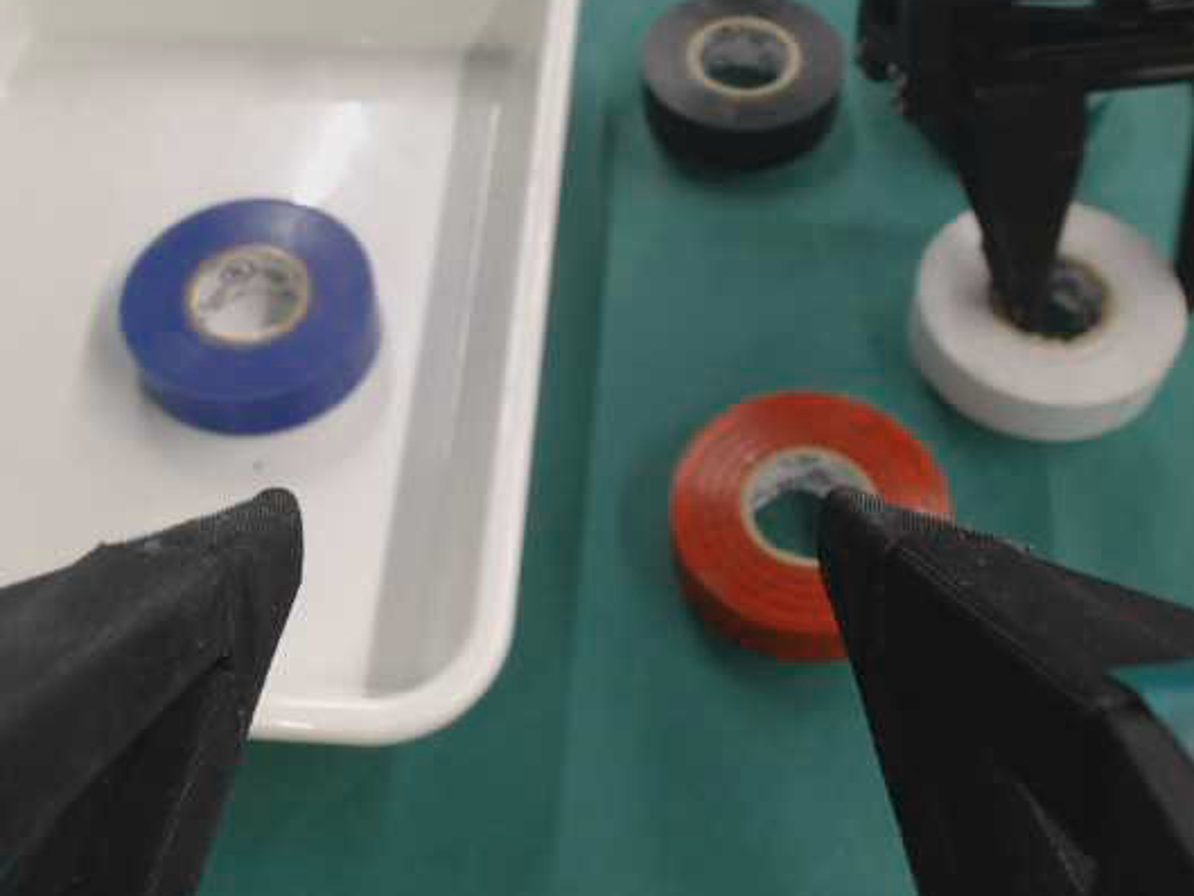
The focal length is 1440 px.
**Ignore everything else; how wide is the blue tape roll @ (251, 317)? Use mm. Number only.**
71

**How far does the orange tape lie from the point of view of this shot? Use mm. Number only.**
392

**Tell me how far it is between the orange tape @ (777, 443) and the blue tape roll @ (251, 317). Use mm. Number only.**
162

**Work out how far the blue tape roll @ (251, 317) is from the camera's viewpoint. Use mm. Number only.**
434

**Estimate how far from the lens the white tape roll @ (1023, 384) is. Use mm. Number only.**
400

